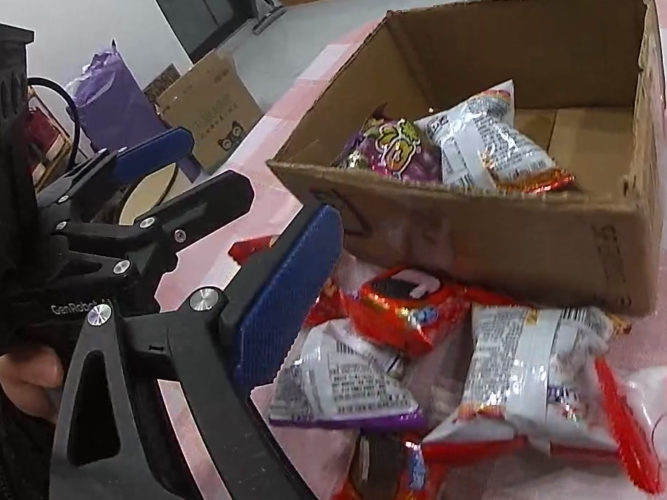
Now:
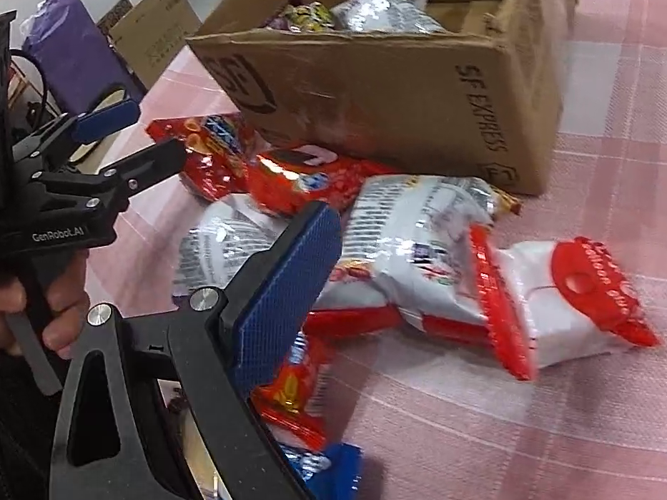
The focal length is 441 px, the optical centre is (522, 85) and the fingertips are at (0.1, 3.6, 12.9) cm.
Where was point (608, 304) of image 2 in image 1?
out of view
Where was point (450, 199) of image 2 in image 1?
[574, 336]
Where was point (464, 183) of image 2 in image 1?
[582, 315]
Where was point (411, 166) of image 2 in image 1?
[520, 293]
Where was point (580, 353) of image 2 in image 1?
out of view
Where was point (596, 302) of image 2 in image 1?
out of view
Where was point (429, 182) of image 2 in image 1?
[550, 319]
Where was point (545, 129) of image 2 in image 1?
[655, 254]
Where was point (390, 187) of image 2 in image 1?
[509, 323]
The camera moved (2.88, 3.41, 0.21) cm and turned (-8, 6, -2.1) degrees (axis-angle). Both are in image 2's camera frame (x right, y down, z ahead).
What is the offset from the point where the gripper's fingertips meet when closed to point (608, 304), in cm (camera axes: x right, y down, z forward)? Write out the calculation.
Same point in image 1: out of view, so can't triangulate
Depth ≈ 14.0 cm
Right of the camera ≈ 3.1 cm
Down from the camera ≈ 7.7 cm
From the fingertips = (right, down, depth) − fingertips = (3.1, 7.7, 14.0) − (0.1, 3.6, 12.9) = (3.0, 4.1, 1.1) cm
Between the fingers? no
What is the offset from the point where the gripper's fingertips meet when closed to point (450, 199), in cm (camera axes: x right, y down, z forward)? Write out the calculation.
Same point in image 1: (574, 336)
Lens distortion: too large to triangulate
Depth ≈ 17.1 cm
Right of the camera ≈ -2.9 cm
Down from the camera ≈ 4.6 cm
From the fingertips = (right, down, depth) − fingertips = (-2.9, 4.6, 17.1) − (0.1, 3.6, 12.9) = (-3.0, 1.0, 4.2) cm
Between the fingers? no
